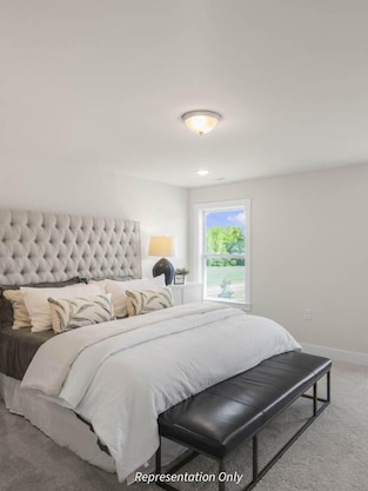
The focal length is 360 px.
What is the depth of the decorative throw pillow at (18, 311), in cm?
308.8
